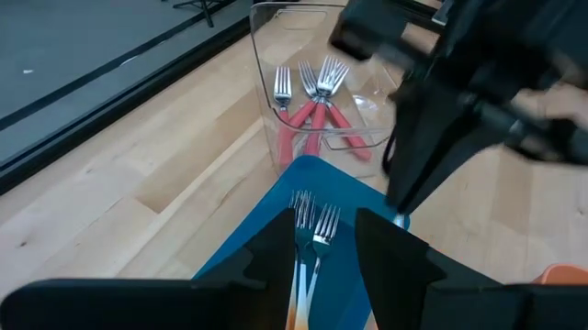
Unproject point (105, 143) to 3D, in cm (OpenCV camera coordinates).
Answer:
(-23.7, -3.0, 36.6)

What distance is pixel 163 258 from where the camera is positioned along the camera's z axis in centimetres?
29.3

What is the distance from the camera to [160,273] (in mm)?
283

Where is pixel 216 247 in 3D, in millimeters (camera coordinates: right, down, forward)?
(-83, 83, 306)

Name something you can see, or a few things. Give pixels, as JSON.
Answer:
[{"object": "clear bin", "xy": [316, 92]}]

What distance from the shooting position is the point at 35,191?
317 mm

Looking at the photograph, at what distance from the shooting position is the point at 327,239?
1.039ft

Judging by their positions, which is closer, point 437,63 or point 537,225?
point 437,63

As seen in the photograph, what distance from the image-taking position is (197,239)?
30.9 centimetres

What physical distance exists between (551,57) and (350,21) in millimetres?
93

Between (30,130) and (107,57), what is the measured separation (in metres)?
0.65

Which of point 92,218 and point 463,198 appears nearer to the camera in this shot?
point 92,218

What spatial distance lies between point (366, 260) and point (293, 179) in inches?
8.66

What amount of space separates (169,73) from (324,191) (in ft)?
0.99

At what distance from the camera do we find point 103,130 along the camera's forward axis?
378 mm

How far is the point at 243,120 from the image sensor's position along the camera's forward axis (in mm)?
420

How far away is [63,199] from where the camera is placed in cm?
31.5

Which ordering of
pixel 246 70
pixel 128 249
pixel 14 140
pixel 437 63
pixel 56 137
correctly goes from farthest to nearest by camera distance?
pixel 14 140, pixel 246 70, pixel 56 137, pixel 128 249, pixel 437 63
